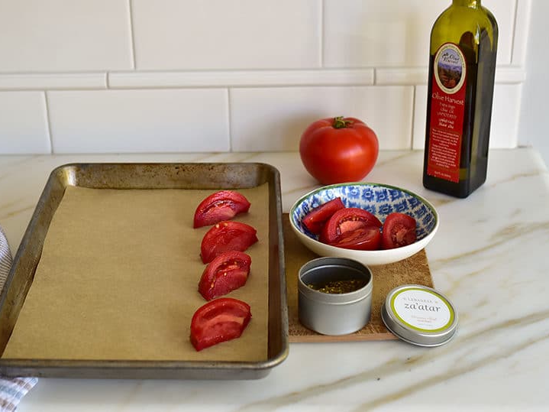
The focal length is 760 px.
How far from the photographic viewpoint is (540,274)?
882mm

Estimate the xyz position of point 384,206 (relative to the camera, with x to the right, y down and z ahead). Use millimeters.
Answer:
(146, 1, 1005)

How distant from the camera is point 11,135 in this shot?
1.22 meters

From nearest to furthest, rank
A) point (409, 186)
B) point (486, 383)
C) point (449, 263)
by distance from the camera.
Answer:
1. point (486, 383)
2. point (449, 263)
3. point (409, 186)

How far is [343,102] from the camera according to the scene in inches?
46.9

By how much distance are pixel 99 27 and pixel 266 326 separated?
2.00 ft

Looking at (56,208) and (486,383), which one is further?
(56,208)

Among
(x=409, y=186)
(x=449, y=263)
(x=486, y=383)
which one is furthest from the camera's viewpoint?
(x=409, y=186)

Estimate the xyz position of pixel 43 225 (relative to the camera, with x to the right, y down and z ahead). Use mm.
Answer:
(-288, 25, 938)

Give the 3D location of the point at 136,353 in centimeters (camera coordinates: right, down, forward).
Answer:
(-13, 14, 73)

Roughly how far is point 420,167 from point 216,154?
1.07ft

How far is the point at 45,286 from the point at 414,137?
64 centimetres

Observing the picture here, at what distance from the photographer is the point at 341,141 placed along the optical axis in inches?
41.4

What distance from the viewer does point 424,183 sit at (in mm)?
1096

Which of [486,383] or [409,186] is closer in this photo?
[486,383]

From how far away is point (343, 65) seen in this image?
1.17 metres

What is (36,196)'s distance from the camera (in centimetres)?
111

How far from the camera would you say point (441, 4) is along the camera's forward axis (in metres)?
1.13

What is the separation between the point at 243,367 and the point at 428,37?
0.67 meters

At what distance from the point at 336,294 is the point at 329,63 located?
0.52 meters

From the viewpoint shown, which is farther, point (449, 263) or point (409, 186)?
point (409, 186)

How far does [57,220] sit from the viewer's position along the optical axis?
0.97m

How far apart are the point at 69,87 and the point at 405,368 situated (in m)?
0.72
